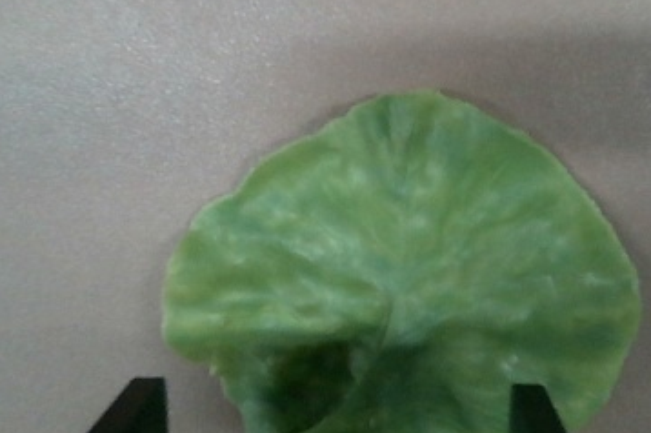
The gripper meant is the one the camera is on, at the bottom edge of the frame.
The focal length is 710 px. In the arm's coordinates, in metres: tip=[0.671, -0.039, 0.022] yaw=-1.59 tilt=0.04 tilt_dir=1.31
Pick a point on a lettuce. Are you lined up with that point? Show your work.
Lettuce: pixel (410, 262)
Spot straight below the gripper: (345, 392)
Gap right in the image ≈ 0.017 m
Gap up in the image ≈ 0.034 m
Image right, in the arm's axes = (cos(yaw), sin(yaw)) = (cos(-1.59), sin(-1.59)) = (-0.019, -1.000)
Image up, in the arm's axes = (-sin(yaw), cos(yaw)) = (1.000, -0.019)
Move = gap right × image right + gap up × image up = 0.017 × (-0.019, -1.000) + 0.034 × (1.000, -0.019) = (0.034, -0.018) m
New position = tip + move = (0.671, -0.039) + (0.034, -0.018) = (0.705, -0.057) m
Distance to move = √(0.034² + (-0.018)²) = 0.038 m
Lined up (within 0.02 m)? 0.038 ≥ 0.02, so no
